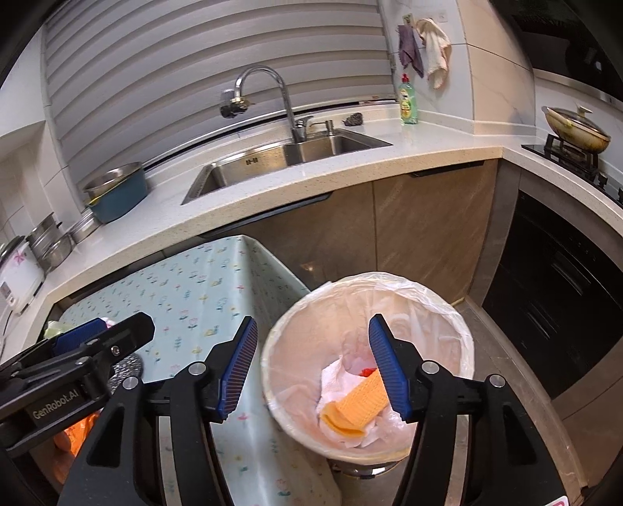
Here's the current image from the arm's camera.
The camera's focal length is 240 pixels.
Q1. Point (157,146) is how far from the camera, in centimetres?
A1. approx. 80.2 centimetres

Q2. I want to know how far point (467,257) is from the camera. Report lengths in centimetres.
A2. approx. 80.3 centimetres

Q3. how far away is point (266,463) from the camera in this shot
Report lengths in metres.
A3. approx. 0.156 metres

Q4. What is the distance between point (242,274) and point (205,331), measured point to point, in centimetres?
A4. approx. 11.3 centimetres

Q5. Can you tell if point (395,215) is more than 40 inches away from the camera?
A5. no

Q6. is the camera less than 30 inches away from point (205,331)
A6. yes

